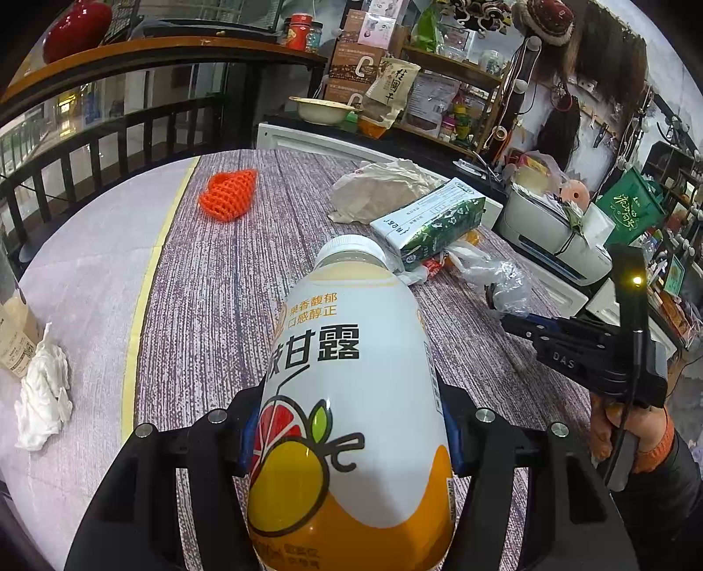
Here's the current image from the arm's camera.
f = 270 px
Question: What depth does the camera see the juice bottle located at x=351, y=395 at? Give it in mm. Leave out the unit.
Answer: 67

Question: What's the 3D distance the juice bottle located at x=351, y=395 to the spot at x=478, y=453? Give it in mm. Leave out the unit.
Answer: 41

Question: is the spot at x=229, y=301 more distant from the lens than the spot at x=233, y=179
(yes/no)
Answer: No

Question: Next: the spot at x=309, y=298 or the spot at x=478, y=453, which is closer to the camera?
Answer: spot at x=478, y=453

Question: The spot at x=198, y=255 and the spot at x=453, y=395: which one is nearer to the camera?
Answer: spot at x=453, y=395

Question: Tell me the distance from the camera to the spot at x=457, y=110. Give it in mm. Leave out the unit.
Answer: 725

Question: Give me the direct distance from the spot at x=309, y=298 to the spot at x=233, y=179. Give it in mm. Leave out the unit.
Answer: 265

